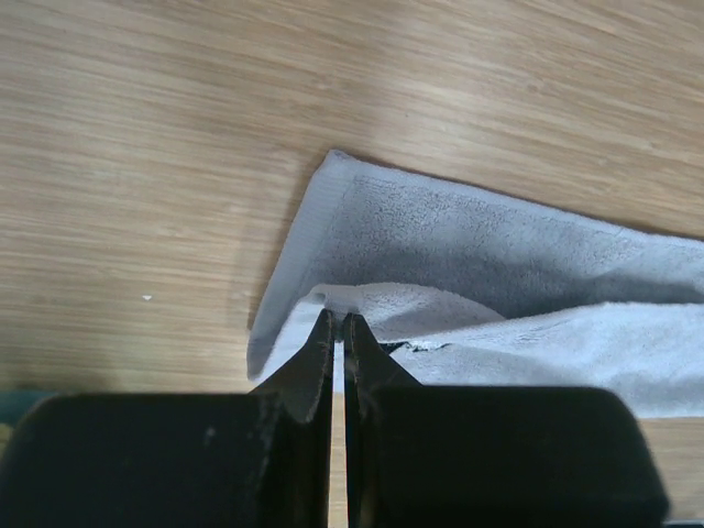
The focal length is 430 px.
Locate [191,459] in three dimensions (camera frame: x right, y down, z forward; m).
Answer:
(-0.012, 0.014, 0.031)

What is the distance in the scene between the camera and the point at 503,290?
22.4cm

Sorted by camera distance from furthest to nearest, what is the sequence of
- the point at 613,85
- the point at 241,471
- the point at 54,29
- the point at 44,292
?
the point at 44,292
the point at 613,85
the point at 54,29
the point at 241,471

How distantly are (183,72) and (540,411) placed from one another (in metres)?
0.152

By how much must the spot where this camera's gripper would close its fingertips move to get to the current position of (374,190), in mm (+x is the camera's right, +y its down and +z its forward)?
(12, -50, 32)

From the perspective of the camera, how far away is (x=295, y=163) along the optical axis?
0.170 m

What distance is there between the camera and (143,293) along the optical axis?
0.661 ft

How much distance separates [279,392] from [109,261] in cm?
14.6

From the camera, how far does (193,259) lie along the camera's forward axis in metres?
0.193

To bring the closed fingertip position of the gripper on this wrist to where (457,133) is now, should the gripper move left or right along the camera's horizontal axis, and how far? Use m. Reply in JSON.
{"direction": "right", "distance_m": 0.044}

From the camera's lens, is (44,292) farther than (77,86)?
Yes

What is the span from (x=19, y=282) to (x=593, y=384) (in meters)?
0.329

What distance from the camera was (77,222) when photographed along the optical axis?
174 millimetres

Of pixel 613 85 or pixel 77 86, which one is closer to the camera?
pixel 77 86

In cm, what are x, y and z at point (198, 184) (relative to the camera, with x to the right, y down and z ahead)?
(-6.1, -3.2, 17.0)

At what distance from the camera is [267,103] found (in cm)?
15.4

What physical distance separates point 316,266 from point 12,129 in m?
0.124

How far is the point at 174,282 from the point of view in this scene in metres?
0.200

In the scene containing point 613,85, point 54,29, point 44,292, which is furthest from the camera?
point 44,292

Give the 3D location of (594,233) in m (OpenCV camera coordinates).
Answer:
(0.119, -0.016, 0.211)

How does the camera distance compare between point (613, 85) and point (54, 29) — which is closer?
point (54, 29)

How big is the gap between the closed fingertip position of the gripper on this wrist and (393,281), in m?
0.067

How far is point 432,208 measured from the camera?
19.0 centimetres

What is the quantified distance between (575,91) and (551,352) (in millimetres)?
150

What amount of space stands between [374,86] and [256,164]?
53 mm

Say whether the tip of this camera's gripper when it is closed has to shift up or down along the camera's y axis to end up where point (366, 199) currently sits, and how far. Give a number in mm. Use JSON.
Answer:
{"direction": "up", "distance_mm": 46}

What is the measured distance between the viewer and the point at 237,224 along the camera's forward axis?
184mm
